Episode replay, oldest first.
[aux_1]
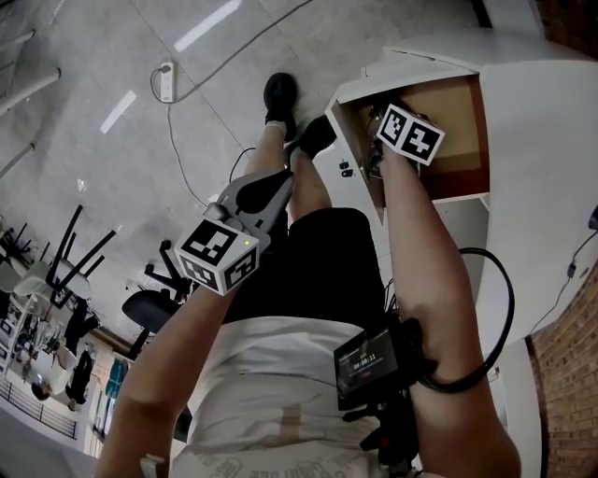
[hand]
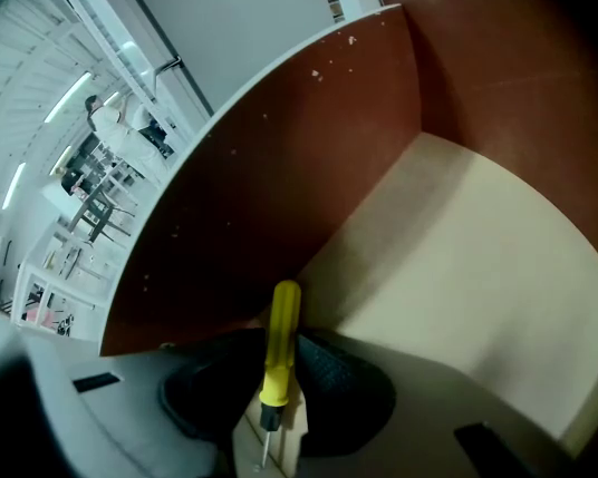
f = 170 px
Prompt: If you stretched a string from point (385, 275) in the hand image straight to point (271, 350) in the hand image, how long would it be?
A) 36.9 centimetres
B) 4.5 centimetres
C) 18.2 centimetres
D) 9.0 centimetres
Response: D) 9.0 centimetres

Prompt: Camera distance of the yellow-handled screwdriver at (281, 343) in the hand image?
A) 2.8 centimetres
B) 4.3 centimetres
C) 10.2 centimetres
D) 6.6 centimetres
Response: C) 10.2 centimetres

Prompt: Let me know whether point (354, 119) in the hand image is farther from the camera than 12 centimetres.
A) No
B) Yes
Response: A) No

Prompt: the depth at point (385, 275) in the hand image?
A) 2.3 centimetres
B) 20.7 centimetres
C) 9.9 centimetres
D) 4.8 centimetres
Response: C) 9.9 centimetres

